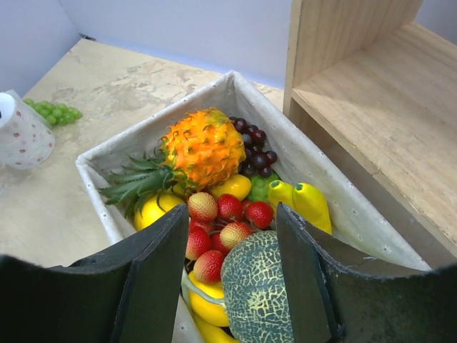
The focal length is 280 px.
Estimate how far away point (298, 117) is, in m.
0.37
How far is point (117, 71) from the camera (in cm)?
69.4
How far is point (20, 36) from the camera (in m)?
0.67
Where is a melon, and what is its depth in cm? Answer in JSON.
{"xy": [254, 303], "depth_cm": 23.4}
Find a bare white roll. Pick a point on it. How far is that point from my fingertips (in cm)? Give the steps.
Where the fingertips would meet: pixel (231, 209), depth: about 14.9 cm
Bare white roll: pixel (27, 141), depth: about 53.6 cm
Forward = object depth - fingertip depth = 53.6 - 14.9 = 38.7 cm
Right of the fingertips: about -39.8 cm
Down from the fingertips: about -8.5 cm
Straight-line distance = sqrt(forward^2 + right^2 + down^2) = sqrt(38.7^2 + (-39.8)^2 + (-8.5)^2) = 56.2 cm
